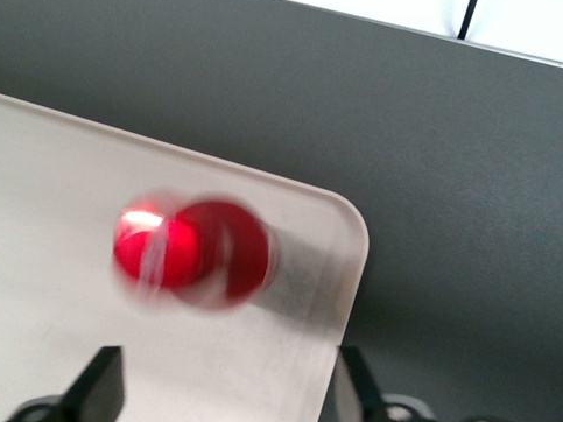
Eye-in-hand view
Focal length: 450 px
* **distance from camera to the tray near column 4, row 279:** 12.4 in.
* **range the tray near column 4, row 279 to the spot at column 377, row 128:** 11.5 in.
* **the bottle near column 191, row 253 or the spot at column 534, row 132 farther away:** The spot at column 534, row 132.
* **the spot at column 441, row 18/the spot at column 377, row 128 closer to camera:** The spot at column 377, row 128.
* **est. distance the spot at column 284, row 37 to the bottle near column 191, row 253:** 9.8 in.
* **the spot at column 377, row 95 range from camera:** 13.0 in.
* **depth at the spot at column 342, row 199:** 12.5 in.
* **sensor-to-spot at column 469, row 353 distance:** 12.1 in.
